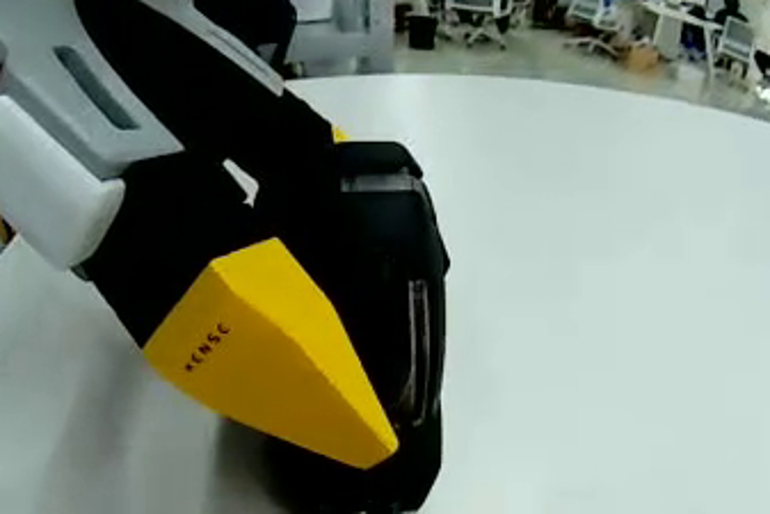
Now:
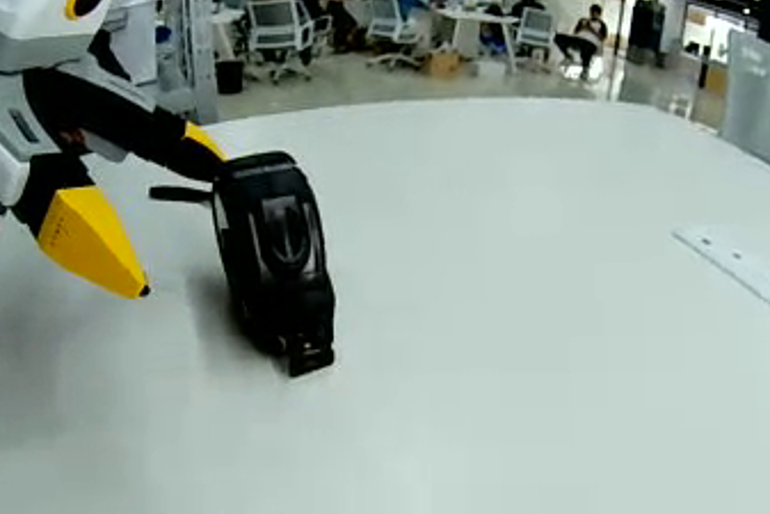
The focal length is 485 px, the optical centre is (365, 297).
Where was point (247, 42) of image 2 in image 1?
[444, 0]
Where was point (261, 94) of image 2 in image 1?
[452, 55]
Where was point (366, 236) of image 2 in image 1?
[526, 293]
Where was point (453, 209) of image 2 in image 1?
[659, 270]
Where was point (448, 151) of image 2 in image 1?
[658, 172]
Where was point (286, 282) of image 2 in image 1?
hidden
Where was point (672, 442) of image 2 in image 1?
out of view
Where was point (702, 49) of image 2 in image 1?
out of view
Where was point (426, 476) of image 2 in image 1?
out of view
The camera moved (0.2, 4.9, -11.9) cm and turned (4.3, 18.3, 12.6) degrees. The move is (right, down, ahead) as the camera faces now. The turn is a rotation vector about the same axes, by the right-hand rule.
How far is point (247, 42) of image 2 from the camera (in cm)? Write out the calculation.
Match in image 1: (444, 0)
Lens distortion: too large to triangulate
Estimated depth ≈ 408.8 cm
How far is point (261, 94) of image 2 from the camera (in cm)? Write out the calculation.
Match in image 1: (452, 55)
Lens distortion: too large to triangulate
Estimated depth ≈ 364.4 cm
